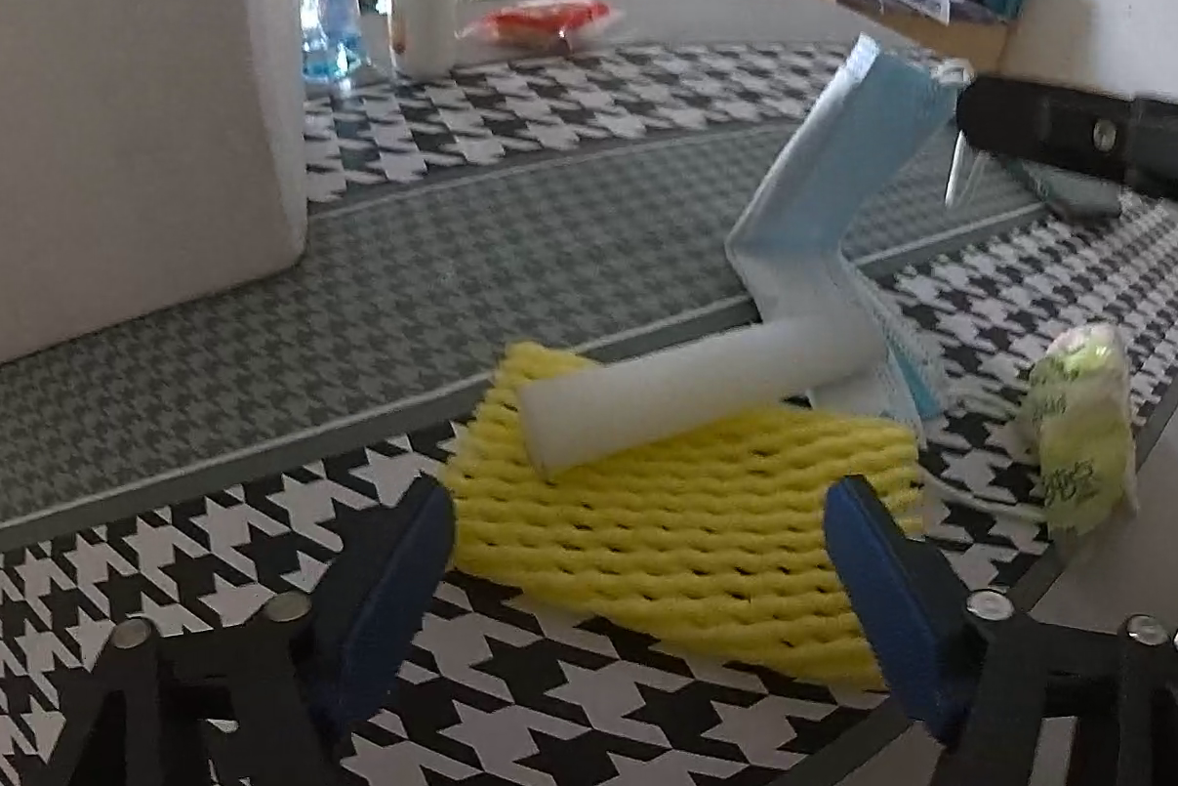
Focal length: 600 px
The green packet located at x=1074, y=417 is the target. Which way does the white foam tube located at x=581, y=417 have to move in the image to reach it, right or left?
right

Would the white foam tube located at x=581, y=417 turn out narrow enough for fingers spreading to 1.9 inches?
yes

